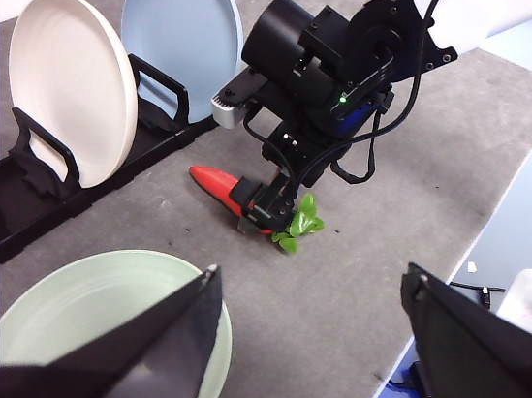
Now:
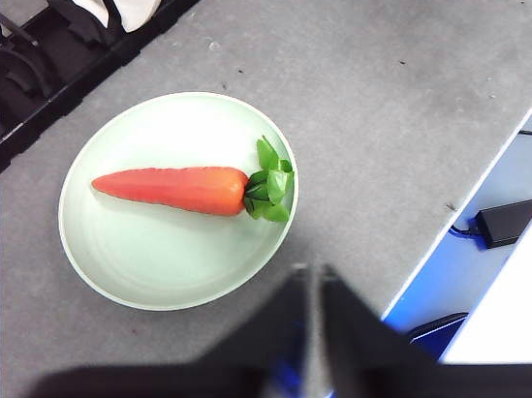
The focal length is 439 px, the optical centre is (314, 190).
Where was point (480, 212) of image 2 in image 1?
[413, 364]
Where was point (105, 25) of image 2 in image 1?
[61, 179]
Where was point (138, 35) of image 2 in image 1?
[92, 190]
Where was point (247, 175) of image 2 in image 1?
hidden
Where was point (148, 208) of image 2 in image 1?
hidden
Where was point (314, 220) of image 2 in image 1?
[245, 388]
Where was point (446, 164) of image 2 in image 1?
[374, 331]
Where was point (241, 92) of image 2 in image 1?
[186, 249]
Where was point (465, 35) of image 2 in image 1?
[390, 211]
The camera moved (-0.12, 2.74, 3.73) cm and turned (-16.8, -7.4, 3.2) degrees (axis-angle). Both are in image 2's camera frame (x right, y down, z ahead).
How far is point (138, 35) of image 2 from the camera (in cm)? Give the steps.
Match in image 1: (92, 190)
Lens distortion: small
Without the rotation = (92, 190) rotated by (16.8, 7.4, -3.2) degrees = (149, 72)
Parallax in y = 72 - 35 = 37 px
Pixels from centre = 72 - 190 = -118 px
Depth = (focal length * move down - pixels from centre * move ahead) / parallax = (439 * 2.74 - (-118) * 3.73) / 37 = (1202.86 - (-440.14)) / 37 = 1643 / 37 = 44.4 cm
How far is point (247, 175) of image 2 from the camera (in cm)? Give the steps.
Match in image 1: hidden, so can't triangulate
Estimated depth ≈ 38.8 cm
